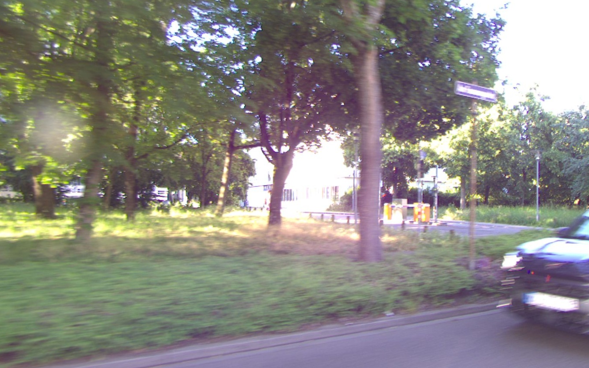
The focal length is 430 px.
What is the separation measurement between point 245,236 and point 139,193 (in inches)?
1157

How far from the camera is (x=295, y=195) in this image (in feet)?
214

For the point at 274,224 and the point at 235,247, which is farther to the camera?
the point at 274,224

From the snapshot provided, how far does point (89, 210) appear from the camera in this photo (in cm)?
1063

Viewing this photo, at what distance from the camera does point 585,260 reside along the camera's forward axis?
444cm

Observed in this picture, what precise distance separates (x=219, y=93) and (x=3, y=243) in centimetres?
622

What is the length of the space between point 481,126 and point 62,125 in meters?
27.8

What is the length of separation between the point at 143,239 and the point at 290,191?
55.2m

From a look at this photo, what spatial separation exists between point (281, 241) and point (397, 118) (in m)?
8.57

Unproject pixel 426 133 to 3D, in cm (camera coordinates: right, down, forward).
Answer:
(499, -183, 1574)

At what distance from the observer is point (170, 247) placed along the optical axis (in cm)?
1061

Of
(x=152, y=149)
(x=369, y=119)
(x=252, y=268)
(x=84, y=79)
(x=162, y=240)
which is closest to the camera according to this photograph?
(x=252, y=268)

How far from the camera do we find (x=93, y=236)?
1126 cm

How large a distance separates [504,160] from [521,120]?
5.45m

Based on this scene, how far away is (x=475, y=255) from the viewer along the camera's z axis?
723cm

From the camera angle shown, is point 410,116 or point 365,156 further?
point 410,116

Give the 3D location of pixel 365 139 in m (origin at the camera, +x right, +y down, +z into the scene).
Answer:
(1.19, -0.71, 7.00)

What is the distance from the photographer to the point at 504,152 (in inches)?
1259

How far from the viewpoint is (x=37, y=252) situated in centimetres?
969

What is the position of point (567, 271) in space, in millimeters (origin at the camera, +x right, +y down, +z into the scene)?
(3102, 958, 4545)

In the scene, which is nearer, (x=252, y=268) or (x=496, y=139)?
(x=252, y=268)

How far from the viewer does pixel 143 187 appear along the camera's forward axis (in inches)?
1600

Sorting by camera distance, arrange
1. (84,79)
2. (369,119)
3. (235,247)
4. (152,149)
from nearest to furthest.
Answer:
(369,119), (84,79), (235,247), (152,149)
